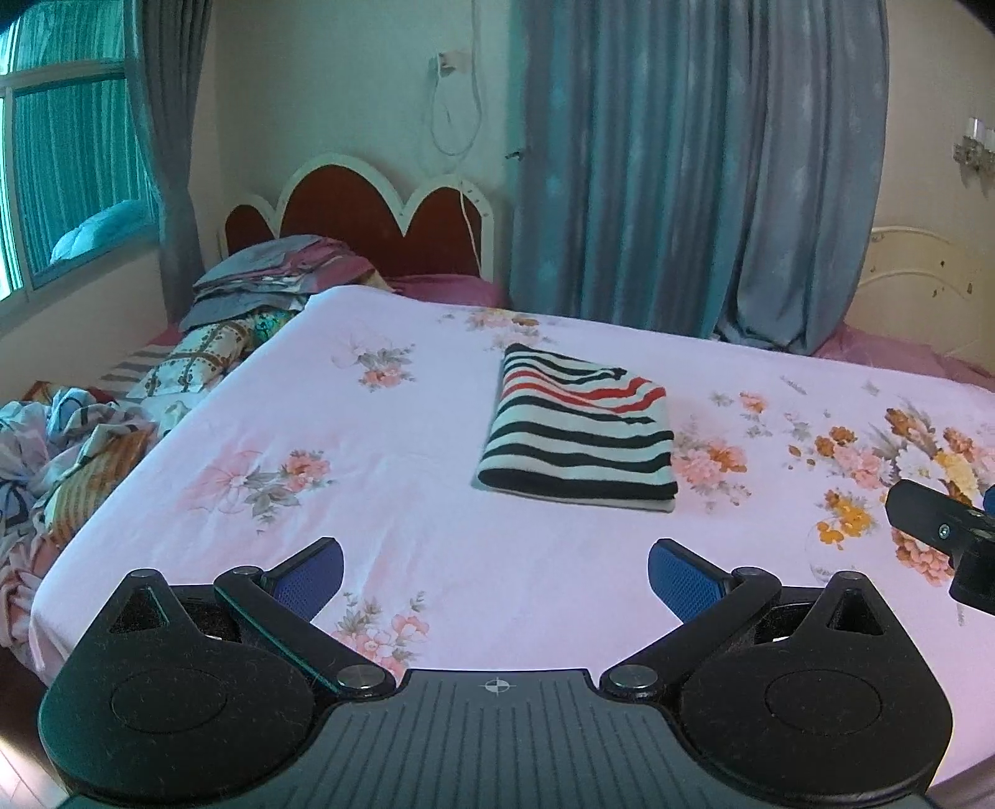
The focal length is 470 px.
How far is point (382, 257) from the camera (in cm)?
193.5
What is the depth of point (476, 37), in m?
1.416
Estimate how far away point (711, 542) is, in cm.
39.6
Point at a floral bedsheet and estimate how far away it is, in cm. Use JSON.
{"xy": [350, 430], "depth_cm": 52.7}
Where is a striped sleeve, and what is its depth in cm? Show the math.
Location: (578, 430)
Endpoints: (495, 413), (670, 455)
Apparent size = √((670 − 495)² + (455 − 413)²) = 180 px
True size ≈ 20.9 cm
Distance from the camera = focal length × true size ÷ apparent size = 470 × 20.9 ÷ 180 = 54.6 cm
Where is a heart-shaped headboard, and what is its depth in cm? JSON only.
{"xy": [340, 198], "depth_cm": 182.0}
